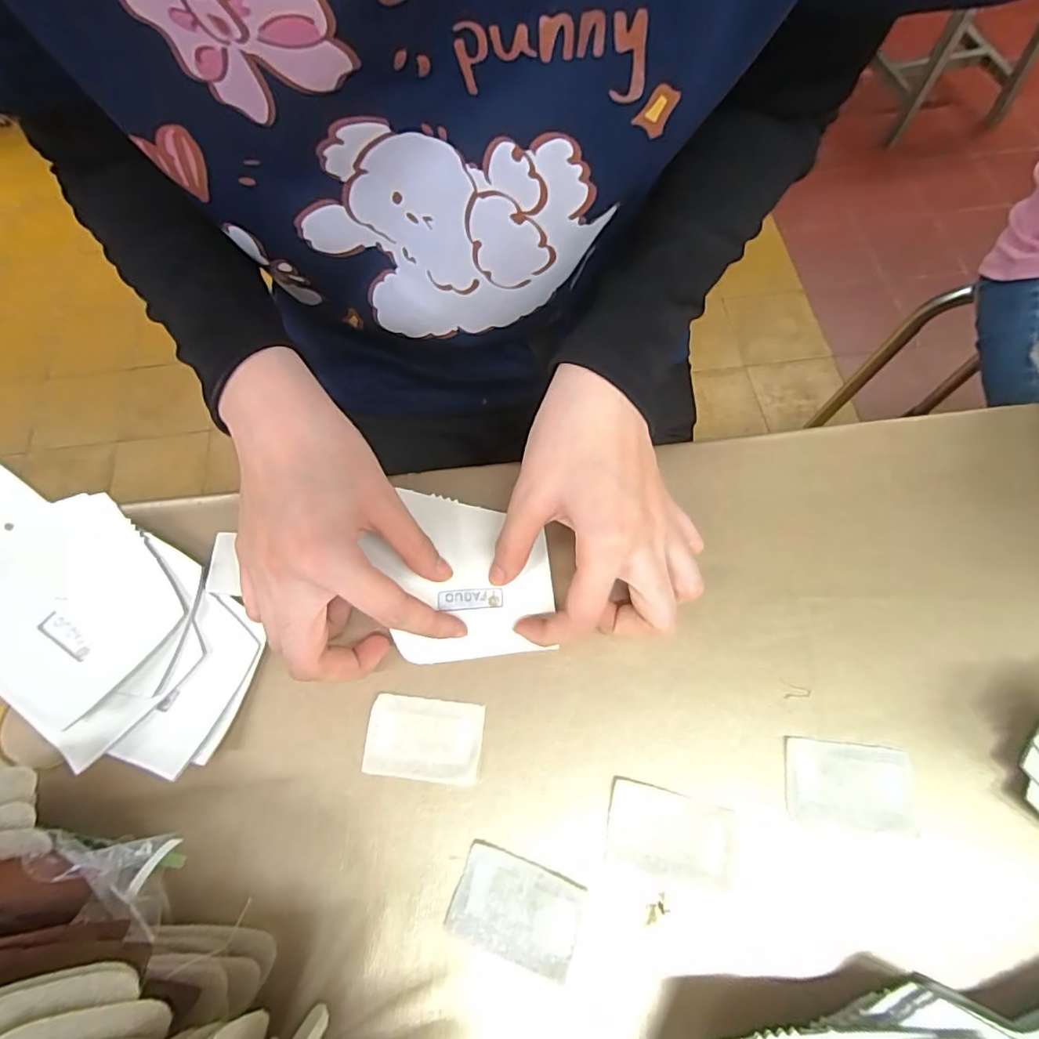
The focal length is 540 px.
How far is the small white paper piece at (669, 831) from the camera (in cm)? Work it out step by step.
Edge pixels: (607, 818), (732, 853)
Real size ≈ 5.8 cm
Size in pixels = √((732 − 607)² + (853 − 818)²) = 130 px
Depth = focal length × real size / size in pixels = 540 × 5.8 / 130 = 24.1 cm
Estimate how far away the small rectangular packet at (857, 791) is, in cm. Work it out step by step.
Edge pixels: (784, 778), (913, 794)
Real size ≈ 5.8 cm
Size in pixels = √((913 − 784)² + (794 − 778)²) = 130 px
Depth = focal length × real size / size in pixels = 540 × 5.8 / 130 = 24.1 cm
